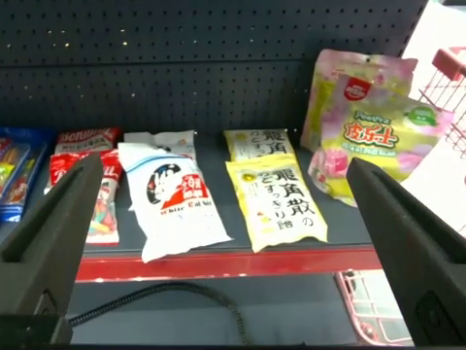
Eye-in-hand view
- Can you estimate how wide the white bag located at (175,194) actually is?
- Approx. 11.7 centimetres
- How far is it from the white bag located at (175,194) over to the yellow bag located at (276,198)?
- Approx. 16.1 centimetres
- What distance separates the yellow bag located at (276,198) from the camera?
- Approx. 50.7 centimetres
